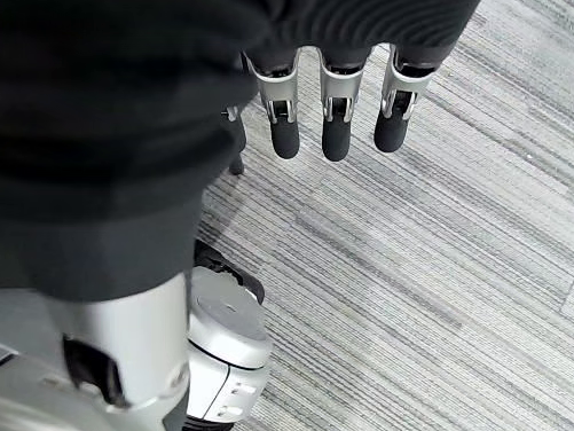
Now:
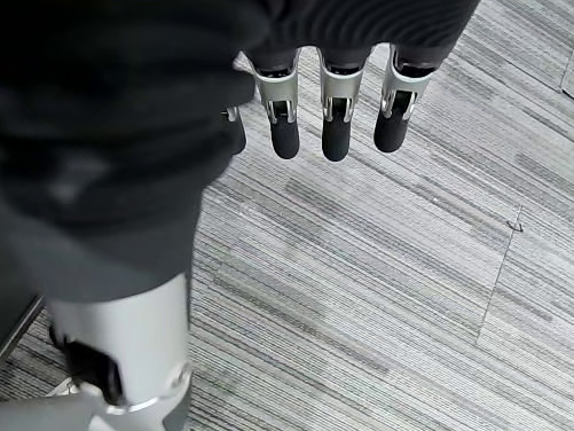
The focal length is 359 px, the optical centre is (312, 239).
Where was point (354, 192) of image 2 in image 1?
[440, 143]
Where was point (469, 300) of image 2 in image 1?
[556, 266]
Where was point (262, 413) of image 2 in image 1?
[334, 347]
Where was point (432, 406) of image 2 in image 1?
[506, 366]
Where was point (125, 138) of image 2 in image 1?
on the gripper
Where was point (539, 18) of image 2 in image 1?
out of view
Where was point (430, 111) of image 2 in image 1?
[530, 61]
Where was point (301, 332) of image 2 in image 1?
[376, 278]
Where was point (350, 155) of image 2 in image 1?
[438, 105]
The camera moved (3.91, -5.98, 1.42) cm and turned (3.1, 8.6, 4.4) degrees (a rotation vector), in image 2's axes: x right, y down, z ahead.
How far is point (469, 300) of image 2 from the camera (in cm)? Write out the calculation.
Match in image 1: (556, 266)
Lens distortion: small
Corrected for the turn = (556, 266) rotated by (-3.1, -8.6, -4.4) degrees = (487, 267)
Shift in y = 267 − 300 = -33 px
Pixels from centre = 267 − 239 = 28 px
Depth = (focal length × move down − pixels from centre × move ahead) ÷ shift = (359 × (-5.98) − 28 × 1.42) ÷ (-33) = (-2146.82 − 39.76) ÷ (-33) = -2186.58 ÷ (-33) = 66.3 cm
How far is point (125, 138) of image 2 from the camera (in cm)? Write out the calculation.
Match in image 1: it moves with the camera, so can't triangulate
Estimated depth ≈ 5.4 cm
